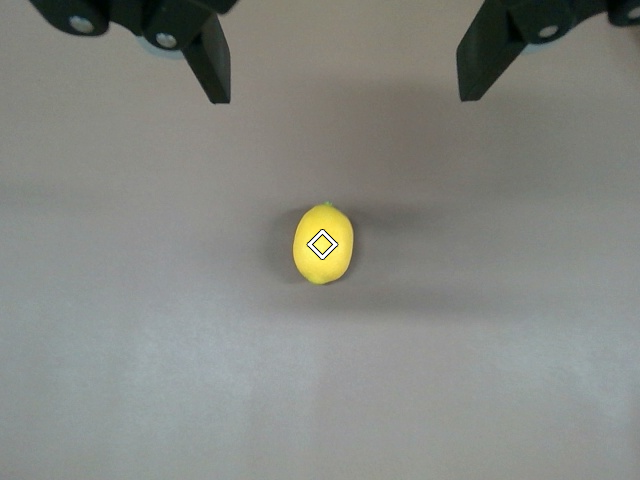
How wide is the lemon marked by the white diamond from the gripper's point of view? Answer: 0.061 meters
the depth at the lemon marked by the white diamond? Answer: 0.376 meters
